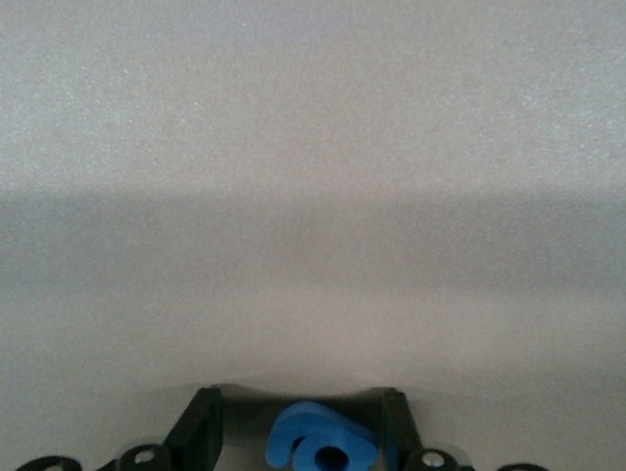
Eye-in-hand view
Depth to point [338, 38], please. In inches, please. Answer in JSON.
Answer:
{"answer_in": 6}
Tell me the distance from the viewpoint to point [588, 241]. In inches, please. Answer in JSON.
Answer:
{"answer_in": 6}
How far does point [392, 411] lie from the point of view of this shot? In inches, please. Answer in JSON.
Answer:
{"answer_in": 6}
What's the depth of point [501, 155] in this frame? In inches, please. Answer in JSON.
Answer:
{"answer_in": 6}
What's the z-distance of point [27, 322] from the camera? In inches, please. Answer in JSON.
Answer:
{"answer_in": 6}
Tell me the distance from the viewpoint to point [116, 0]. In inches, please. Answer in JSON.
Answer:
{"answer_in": 6}
